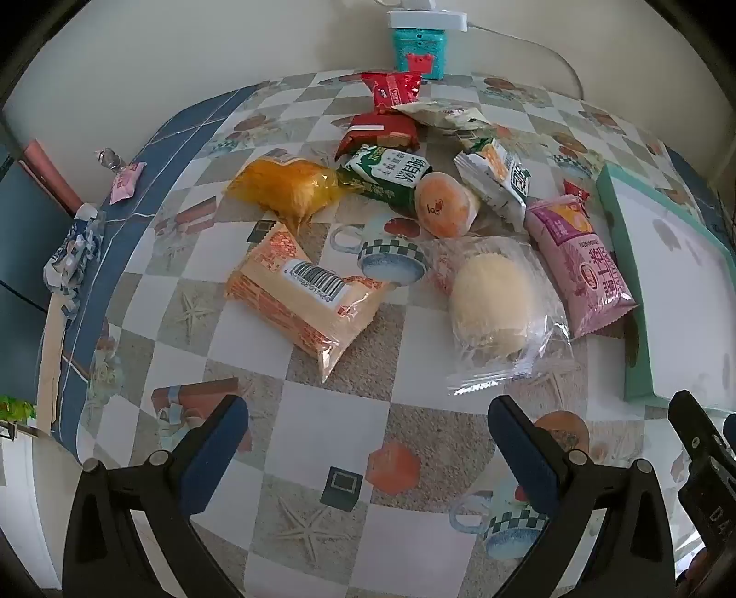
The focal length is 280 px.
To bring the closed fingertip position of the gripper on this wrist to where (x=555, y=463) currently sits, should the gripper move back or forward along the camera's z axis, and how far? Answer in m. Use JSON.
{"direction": "back", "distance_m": 0.070}

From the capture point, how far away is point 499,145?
6.84 inches

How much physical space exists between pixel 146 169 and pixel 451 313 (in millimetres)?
537

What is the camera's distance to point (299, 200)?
0.607 feet

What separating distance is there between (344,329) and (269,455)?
0.092 meters

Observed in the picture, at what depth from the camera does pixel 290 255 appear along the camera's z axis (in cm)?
18.0

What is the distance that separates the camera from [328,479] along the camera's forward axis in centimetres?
14.3

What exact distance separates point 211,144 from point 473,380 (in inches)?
17.17

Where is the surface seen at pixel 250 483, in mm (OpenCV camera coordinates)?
(-73, 105, 145)

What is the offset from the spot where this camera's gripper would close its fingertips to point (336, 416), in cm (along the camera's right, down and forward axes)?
(-1.7, 2.4, 2.7)

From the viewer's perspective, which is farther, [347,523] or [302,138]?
[302,138]

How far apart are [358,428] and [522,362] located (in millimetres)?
98

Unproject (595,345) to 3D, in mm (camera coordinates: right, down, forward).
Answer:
(161, 21, 151)

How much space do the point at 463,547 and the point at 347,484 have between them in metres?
0.082

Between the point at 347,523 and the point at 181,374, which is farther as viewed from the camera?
the point at 181,374

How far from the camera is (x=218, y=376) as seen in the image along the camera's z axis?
175 millimetres

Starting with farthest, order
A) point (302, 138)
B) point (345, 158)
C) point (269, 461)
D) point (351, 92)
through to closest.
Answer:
point (351, 92)
point (302, 138)
point (345, 158)
point (269, 461)

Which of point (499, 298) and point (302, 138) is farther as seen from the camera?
point (302, 138)

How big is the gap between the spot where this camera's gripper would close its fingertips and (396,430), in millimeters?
40

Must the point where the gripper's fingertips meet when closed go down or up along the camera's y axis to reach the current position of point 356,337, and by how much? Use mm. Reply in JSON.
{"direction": "up", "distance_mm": 22}

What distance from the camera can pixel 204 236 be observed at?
230 mm

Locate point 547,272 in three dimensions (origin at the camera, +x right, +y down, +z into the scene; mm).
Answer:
(131, -32, 173)

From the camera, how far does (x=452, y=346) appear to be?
6.52 inches

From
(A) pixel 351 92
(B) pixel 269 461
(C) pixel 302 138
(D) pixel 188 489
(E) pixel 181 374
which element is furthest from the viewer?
(A) pixel 351 92

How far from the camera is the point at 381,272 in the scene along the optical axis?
0.191 meters

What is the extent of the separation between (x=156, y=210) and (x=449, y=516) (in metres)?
0.425

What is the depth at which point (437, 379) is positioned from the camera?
159mm
